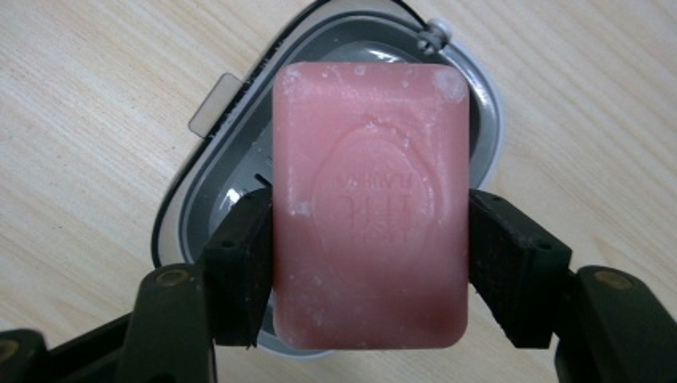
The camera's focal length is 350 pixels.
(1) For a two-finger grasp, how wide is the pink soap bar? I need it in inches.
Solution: around 1.8 inches
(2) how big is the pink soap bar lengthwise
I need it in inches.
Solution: around 2.6 inches
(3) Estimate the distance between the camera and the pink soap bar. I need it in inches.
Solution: around 3.1 inches
